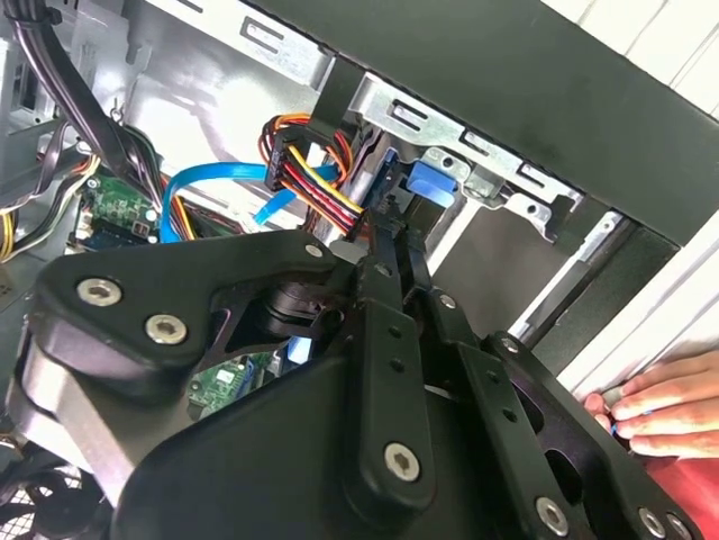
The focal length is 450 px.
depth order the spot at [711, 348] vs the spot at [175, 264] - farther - The spot at [711, 348].
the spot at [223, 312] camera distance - 9.3 centimeters.
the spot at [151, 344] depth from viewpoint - 6.9 centimeters.
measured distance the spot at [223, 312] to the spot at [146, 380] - 2.6 centimeters.
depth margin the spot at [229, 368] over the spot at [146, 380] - 31.6 centimeters.
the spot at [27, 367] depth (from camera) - 7.4 centimeters.
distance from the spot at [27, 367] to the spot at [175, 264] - 2.9 centimeters.
